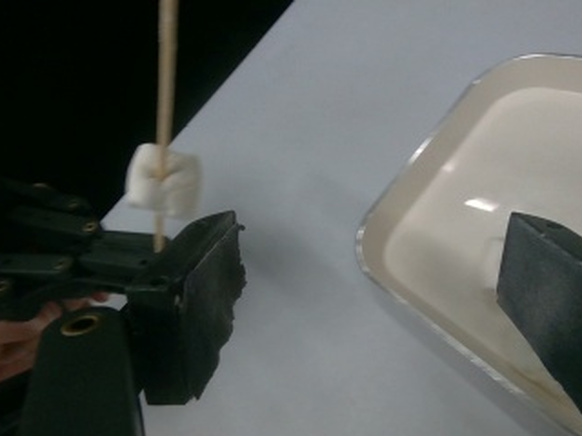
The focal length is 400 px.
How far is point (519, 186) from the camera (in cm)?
19.6
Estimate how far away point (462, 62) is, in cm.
26.5
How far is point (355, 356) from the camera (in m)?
0.198
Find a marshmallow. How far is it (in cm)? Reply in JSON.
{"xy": [168, 195], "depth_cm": 13.0}
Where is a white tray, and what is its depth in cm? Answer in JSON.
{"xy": [573, 140], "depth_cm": 19.2}
